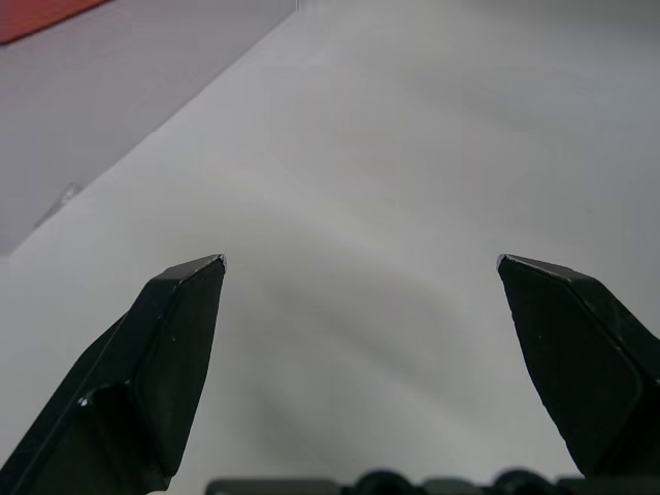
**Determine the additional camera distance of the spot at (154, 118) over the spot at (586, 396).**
9.9 inches

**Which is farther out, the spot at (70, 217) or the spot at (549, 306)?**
the spot at (70, 217)

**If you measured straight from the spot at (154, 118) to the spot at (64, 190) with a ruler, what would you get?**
3.4 inches

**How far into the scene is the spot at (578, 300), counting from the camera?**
2.8 inches

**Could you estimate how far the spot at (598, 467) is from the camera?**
2.6 inches

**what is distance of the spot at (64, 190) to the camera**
11.6 inches

